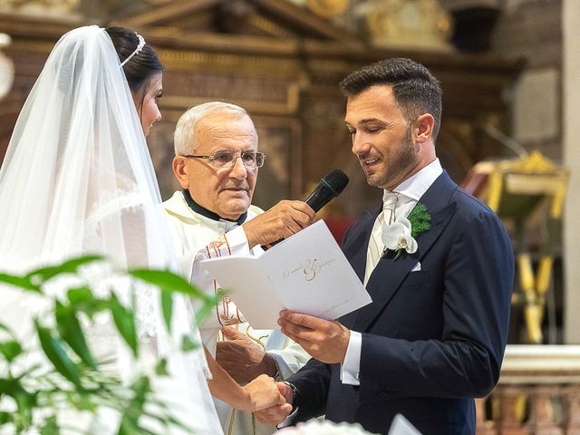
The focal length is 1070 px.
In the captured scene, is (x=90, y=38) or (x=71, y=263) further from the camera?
(x=90, y=38)

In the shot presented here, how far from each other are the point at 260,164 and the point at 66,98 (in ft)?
2.80

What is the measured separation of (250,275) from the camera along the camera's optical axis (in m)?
2.83

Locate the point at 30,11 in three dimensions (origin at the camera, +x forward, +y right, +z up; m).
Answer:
(10.35, -2.50, 1.99)

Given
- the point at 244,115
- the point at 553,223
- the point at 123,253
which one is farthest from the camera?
the point at 553,223

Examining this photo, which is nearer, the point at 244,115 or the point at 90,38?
the point at 90,38

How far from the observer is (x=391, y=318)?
297 centimetres

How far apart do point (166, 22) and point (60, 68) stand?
26.0ft

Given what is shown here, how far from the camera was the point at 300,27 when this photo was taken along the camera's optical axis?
1135 cm

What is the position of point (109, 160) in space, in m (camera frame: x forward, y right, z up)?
(2.81, -0.47, 0.15)

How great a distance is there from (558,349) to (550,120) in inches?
276

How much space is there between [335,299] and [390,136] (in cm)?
54

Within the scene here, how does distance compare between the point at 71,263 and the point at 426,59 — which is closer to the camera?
the point at 71,263

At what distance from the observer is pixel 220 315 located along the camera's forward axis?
3.44m

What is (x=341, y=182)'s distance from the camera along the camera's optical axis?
10.3 feet

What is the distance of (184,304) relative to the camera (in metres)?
2.83

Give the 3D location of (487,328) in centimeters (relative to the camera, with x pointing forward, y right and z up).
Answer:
(281, 52, -29)

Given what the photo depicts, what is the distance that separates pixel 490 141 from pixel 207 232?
892 centimetres

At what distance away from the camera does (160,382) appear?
2.50m

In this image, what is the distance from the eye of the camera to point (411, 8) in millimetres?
11938

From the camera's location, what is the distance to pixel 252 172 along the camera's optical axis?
359cm

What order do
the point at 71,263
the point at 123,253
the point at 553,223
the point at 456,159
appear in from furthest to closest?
1. the point at 456,159
2. the point at 553,223
3. the point at 123,253
4. the point at 71,263

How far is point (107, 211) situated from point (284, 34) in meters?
8.87
